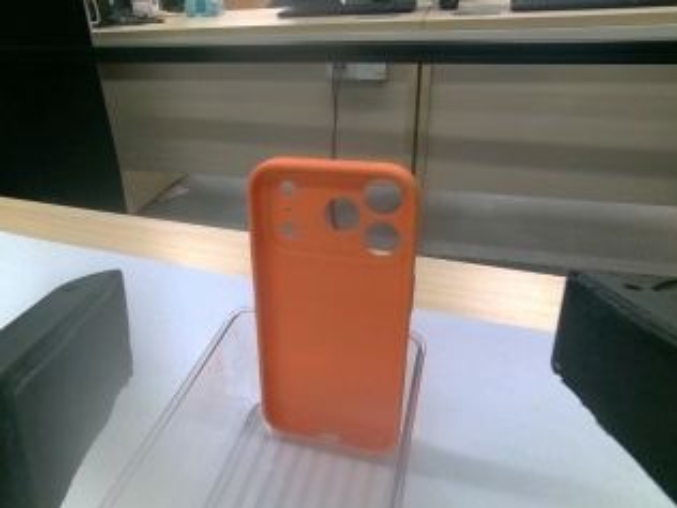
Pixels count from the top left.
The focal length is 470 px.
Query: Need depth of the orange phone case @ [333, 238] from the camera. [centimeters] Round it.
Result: Close to 21 cm.
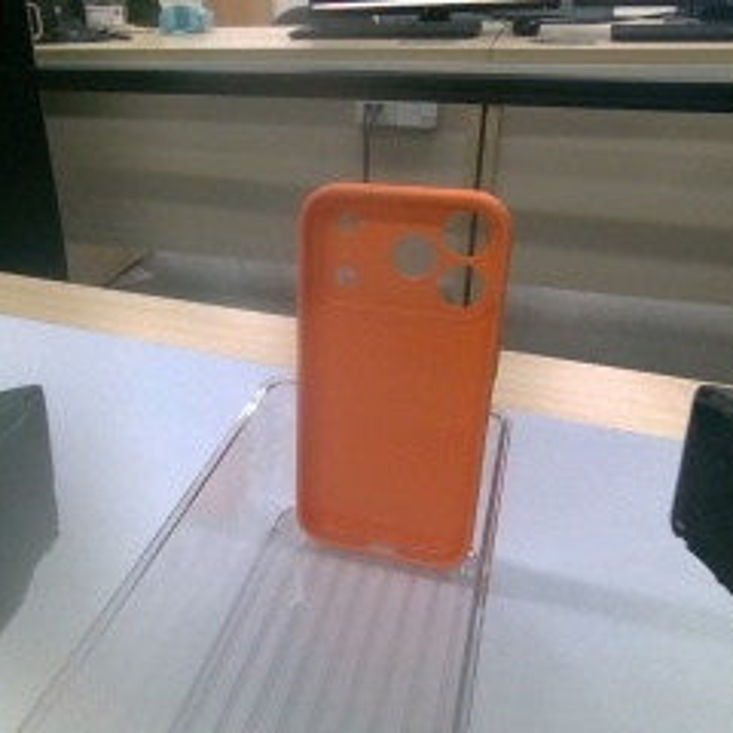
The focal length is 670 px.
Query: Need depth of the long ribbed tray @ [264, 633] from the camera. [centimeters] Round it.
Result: Close to 26 cm.
